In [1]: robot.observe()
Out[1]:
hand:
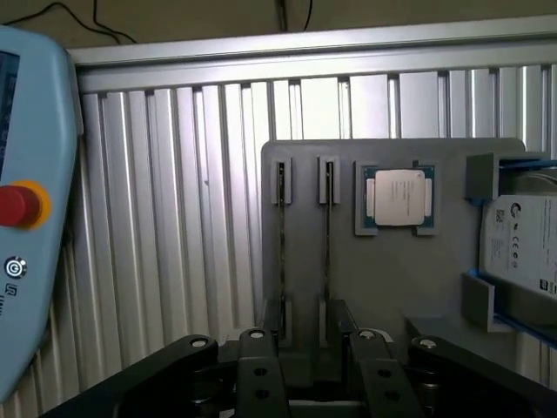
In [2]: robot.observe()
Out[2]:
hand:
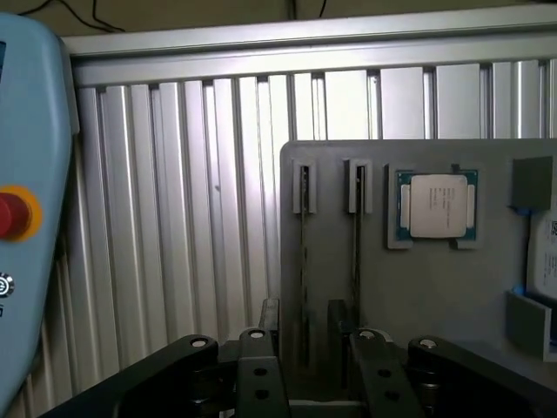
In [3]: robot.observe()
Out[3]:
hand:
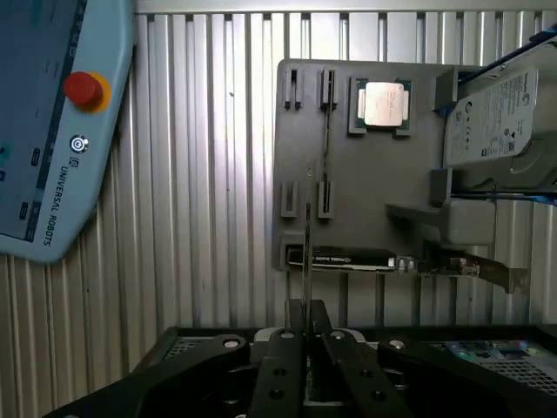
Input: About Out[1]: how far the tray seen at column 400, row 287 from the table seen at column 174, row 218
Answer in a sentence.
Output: From the tray seen at column 400, row 287 to the table seen at column 174, row 218 it is 19.5 cm.
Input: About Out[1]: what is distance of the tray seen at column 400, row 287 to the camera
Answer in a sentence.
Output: The camera sees the tray seen at column 400, row 287 at a depth of 27.7 cm.
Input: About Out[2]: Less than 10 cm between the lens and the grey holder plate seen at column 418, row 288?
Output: no
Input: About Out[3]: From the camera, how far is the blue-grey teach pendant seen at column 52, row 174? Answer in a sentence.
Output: The range from the camera to the blue-grey teach pendant seen at column 52, row 174 is 32.6 cm.
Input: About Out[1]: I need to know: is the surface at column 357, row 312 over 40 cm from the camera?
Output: no
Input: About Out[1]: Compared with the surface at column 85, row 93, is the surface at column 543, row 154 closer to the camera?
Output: yes
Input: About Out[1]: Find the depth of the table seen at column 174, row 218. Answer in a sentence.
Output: The range from the camera to the table seen at column 174, row 218 is 28.9 cm.
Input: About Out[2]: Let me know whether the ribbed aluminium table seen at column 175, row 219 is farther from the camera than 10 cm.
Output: yes
